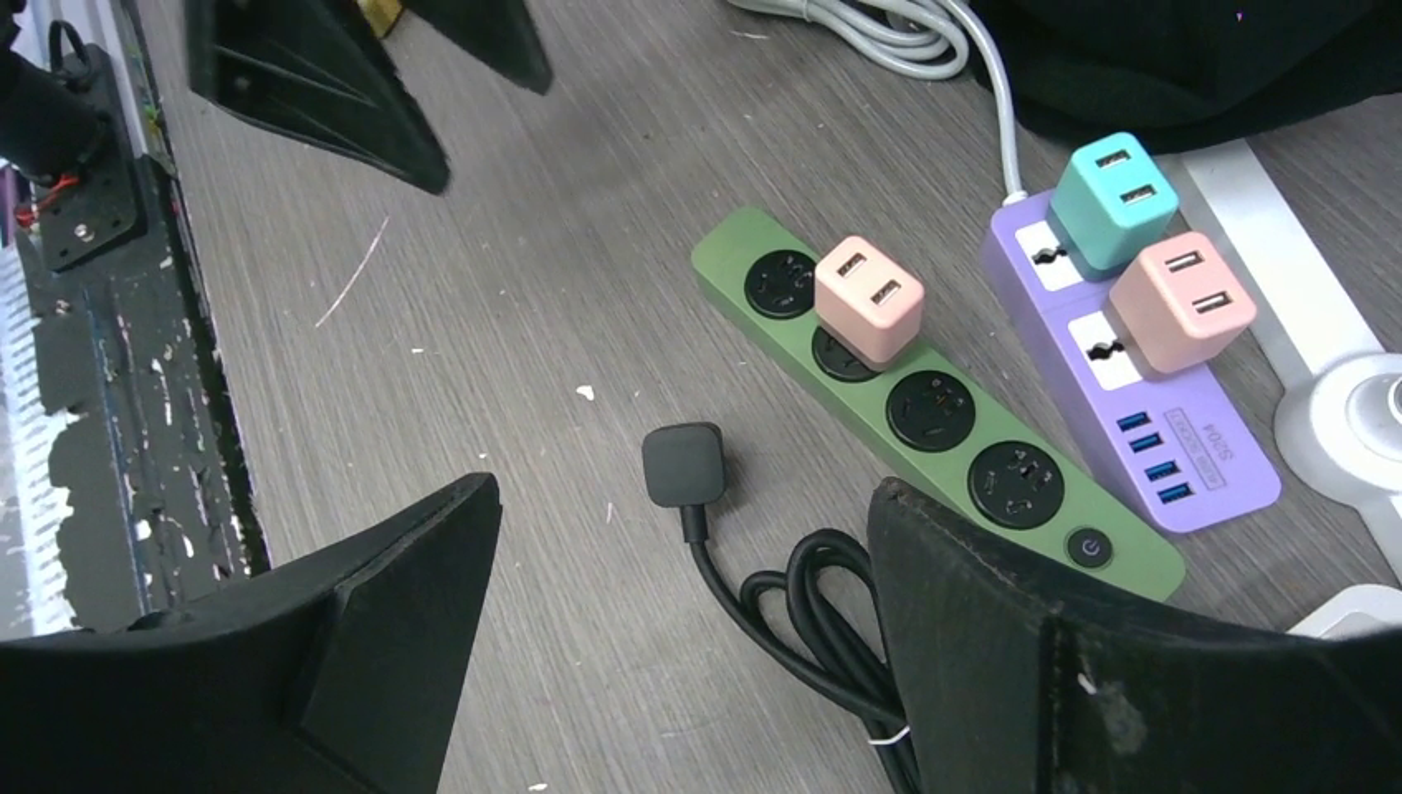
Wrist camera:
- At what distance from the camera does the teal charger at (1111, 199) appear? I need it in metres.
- 0.269 metres.
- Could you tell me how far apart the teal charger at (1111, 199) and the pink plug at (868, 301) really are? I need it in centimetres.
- Approximately 10.0 centimetres.
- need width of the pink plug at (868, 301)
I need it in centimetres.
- 4.8 centimetres
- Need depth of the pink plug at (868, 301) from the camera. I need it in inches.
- 10.7 inches or so.
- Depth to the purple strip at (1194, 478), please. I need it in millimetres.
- Somewhere near 273 millimetres.
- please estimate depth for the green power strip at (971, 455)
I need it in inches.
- Close to 11.6 inches.
